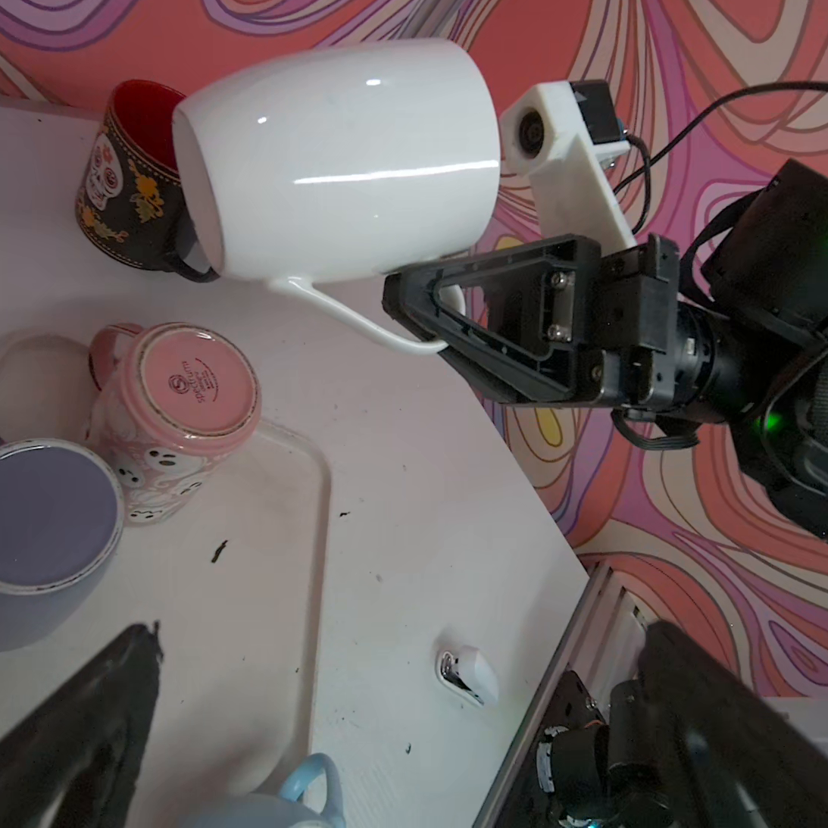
> Are the jaws located left of the pink mug at (176, 409) in this frame? (Y/N)
N.
> Which vertical direction in the frame gets the black mug at (135, 220) over to the pink mug at (176, 409)?
down
> Based on the image, should the gripper go right or left to steer clear of the black mug at (135, 220)?
right
> Okay, so there's the black mug at (135, 220). Is the pink mug at (176, 409) farther from the camera than that, or closer?
closer
